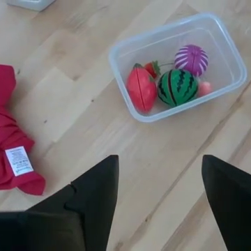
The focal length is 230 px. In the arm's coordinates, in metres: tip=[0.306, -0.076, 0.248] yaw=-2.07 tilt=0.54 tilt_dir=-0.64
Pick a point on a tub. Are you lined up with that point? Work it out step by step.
Tub: pixel (177, 64)
Going straight down, the gripper lands at: (135, 169)
Error right in the image ≈ 0.066 m
Error up in the image ≈ 0.168 m
Image right, in the arm's axes = (cos(yaw), sin(yaw)) = (cos(-2.07), sin(-2.07)) = (-0.479, -0.878)
Image up, in the arm's axes = (-sin(yaw), cos(yaw)) = (0.878, -0.479)
Move = error right · image right + error up · image up = 0.066 · (-0.479, -0.878) + 0.168 · (0.878, -0.479) = (0.116, -0.138) m
Target = tip + move = (0.306, -0.076) + (0.116, -0.138) = (0.422, -0.214) m
Length of the move = √(0.116² + (-0.138)²) = 0.180 m
Lined up (within 0.02 m)? 0.180 ≥ 0.02, so no
